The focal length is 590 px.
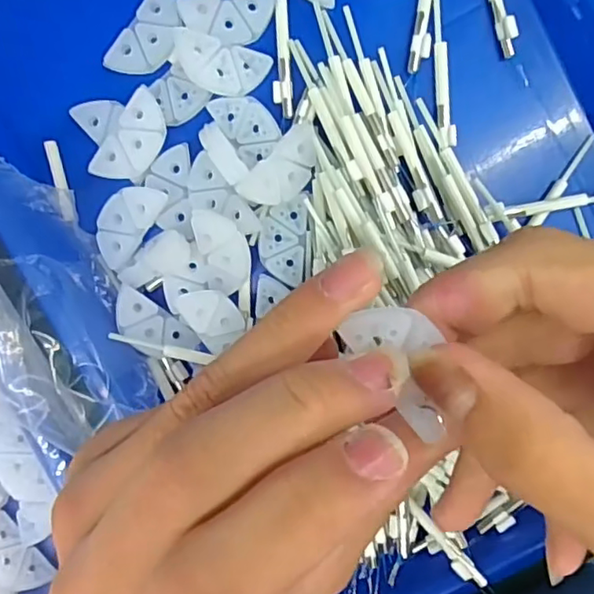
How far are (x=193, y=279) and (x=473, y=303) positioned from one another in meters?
0.14

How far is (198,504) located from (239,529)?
0.039 feet

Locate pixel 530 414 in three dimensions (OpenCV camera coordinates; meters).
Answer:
(0.048, 0.024, 0.121)

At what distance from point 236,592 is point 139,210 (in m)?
0.17

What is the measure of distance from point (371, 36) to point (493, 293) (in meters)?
0.15

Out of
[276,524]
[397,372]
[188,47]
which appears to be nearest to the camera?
[276,524]

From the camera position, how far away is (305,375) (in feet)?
0.40

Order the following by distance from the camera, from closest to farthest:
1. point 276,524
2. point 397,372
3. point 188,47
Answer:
point 276,524
point 397,372
point 188,47

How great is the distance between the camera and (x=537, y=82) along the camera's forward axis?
0.24 meters

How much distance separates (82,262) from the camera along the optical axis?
24.3cm

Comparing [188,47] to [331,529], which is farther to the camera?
[188,47]

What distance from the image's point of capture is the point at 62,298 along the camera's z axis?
23.2 cm

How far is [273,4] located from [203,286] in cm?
11.8

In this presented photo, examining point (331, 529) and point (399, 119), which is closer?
point (331, 529)

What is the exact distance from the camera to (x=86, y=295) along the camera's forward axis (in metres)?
0.24

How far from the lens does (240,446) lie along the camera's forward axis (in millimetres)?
113

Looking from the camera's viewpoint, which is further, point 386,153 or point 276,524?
point 386,153

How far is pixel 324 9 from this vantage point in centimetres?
23.8

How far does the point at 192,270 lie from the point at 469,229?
0.12 meters

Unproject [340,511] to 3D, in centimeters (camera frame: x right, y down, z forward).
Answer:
(0.8, 3.8, 10.3)

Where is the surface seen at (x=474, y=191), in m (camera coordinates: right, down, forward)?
(0.073, -0.043, 0.241)

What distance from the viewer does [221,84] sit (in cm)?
23.4

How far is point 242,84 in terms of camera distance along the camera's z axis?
236mm
